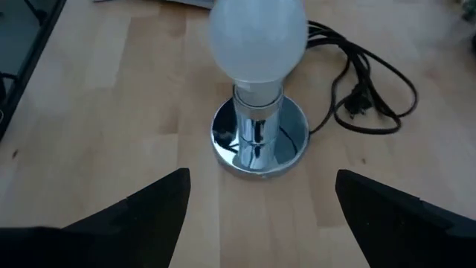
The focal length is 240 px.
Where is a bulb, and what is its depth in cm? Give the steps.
Pixel: (258, 27)
Opposite edges: (210, 45), (305, 45)
Apparent size = 305 - 210 = 95 px
Real size ≈ 5.6 cm
Depth = focal length * real size / apparent size = 240 * 5.6 / 95 = 14.1 cm
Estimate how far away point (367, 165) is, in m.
0.240
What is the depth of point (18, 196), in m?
0.241
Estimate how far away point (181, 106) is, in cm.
28.2
